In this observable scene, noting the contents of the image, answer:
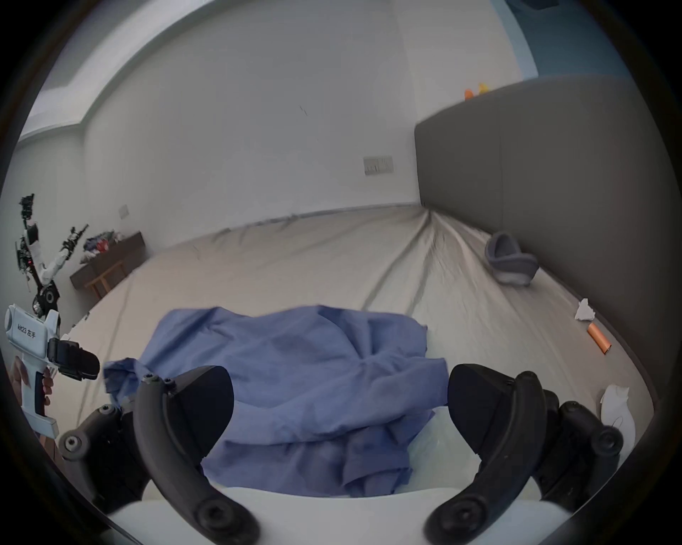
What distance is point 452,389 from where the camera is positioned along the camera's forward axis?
0.075 meters

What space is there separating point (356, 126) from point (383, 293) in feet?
3.502

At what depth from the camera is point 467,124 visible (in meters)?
0.493

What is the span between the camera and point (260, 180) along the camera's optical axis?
110.9 cm

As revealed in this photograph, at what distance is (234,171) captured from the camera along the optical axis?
3.499ft

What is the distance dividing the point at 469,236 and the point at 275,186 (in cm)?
108.4

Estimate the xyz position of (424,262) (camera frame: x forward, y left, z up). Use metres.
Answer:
(0.488, -0.213, 0.028)

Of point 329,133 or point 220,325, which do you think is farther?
point 329,133

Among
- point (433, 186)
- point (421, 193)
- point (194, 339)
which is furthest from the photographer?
point (421, 193)

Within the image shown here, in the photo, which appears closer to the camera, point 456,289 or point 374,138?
point 456,289

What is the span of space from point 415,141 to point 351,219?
2.178 feet

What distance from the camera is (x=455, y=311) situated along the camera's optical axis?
1.045 ft

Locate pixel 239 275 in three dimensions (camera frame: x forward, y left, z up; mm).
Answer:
(577, 316, -8)

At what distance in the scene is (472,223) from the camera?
65.5cm

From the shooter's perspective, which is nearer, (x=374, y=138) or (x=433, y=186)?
(x=433, y=186)

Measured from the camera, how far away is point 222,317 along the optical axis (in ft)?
1.223

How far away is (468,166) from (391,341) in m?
0.713

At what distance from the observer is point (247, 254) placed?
0.739 metres

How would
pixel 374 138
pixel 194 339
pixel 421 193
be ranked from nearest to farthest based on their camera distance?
pixel 194 339, pixel 374 138, pixel 421 193

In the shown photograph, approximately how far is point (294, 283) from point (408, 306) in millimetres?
276

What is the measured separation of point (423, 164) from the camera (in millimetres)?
974

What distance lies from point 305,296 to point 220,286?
0.962 ft

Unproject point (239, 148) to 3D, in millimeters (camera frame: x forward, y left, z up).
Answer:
(999, 634, 776)
